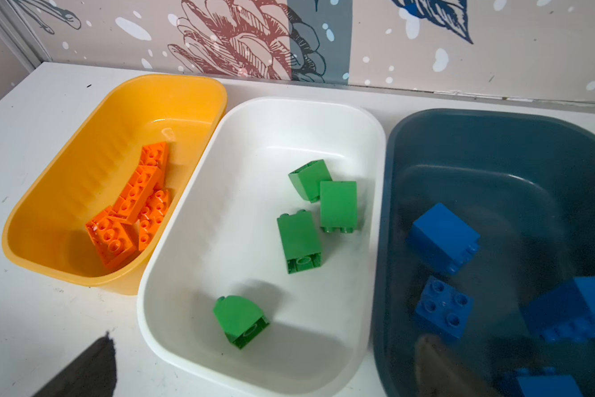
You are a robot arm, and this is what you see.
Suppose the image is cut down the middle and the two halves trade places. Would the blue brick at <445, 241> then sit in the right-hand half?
No
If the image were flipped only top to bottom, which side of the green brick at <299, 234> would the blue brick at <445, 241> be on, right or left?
Right
